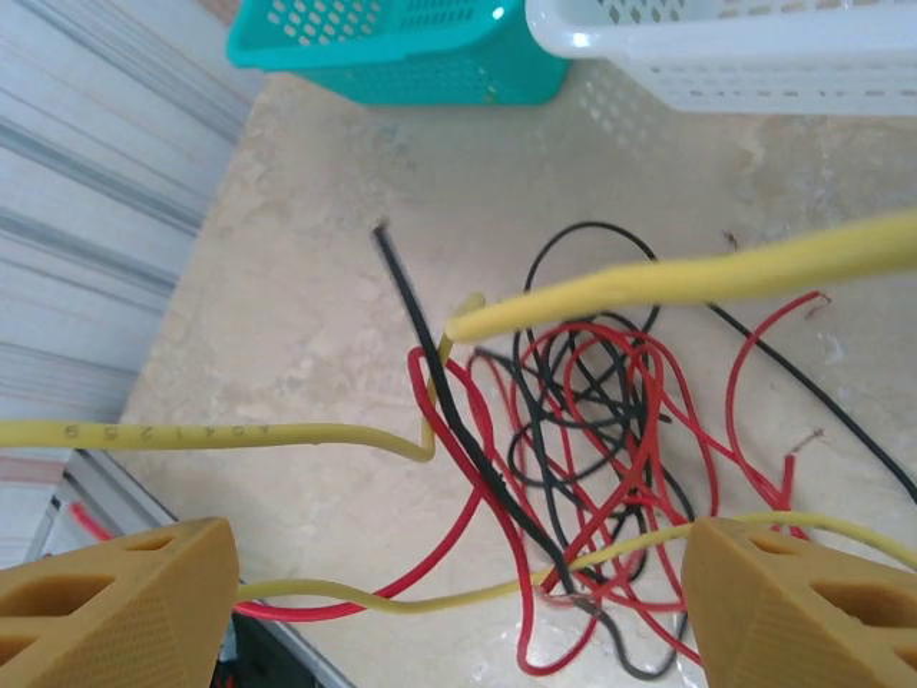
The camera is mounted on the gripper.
The vertical direction in the image that takes the gripper toward the white basket seen at 708,56 is up.
To align with the gripper, the white basket seen at 708,56 must be shifted in the image frame to the left.
the white basket seen at 708,56 is the destination; in depth from the camera, the teal plastic basket seen at 374,50 goes closer
The horizontal direction the white basket seen at 708,56 must move in the image to reach the teal plastic basket seen at 374,50 is left.
